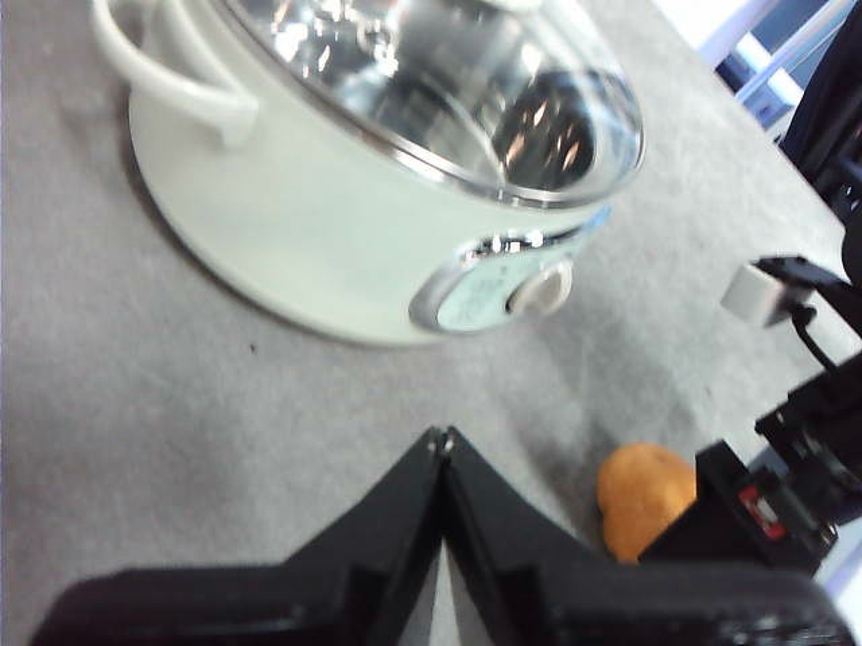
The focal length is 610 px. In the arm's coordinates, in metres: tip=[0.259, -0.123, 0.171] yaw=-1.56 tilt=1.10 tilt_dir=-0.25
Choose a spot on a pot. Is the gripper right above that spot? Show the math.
Pot: at (391, 168)
Spot straight below the gripper: (256, 624)
Error right in the picture ≈ -0.007 m (as if seen from straight overhead; perspective puts the point's pixel right of the landing spot)
Error up in the picture ≈ 0.126 m
Picture right, in the arm's axes = (cos(yaw), sin(yaw)) = (cos(-1.56), sin(-1.56)) = (0.011, -1.000)
Picture up, in the arm's axes = (-sin(yaw), cos(yaw)) = (1.000, 0.011)
Move = error right × picture right + error up × picture up = -0.007 × (0.011, -1.000) + 0.126 × (1.000, 0.011) = (0.126, 0.008) m
New position = tip + move = (0.259, -0.123) + (0.126, 0.008) = (0.385, -0.115) m
Length of the move = √(0.126² + 0.008²) = 0.126 m
Lined up (within 0.02 m)? 0.126 ≥ 0.02, so no
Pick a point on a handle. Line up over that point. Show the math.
Handle: at (229, 111)
Spot straight below the gripper: (256, 624)
Error right in the picture ≈ -0.065 m
Error up in the picture ≈ 0.143 m
Picture right, in the arm's axes = (cos(yaw), sin(yaw)) = (cos(-1.56), sin(-1.56)) = (0.011, -1.000)
Picture up, in the arm's axes = (-sin(yaw), cos(yaw)) = (1.000, 0.011)
Move = error right × picture right + error up × picture up = -0.065 × (0.011, -1.000) + 0.143 × (1.000, 0.011) = (0.142, 0.067) m
New position = tip + move = (0.259, -0.123) + (0.142, 0.067) = (0.401, -0.056) m
Length of the move = √(0.142² + 0.067²) = 0.157 m
Lined up already (within 0.02 m)? 0.157 ≥ 0.02, so no
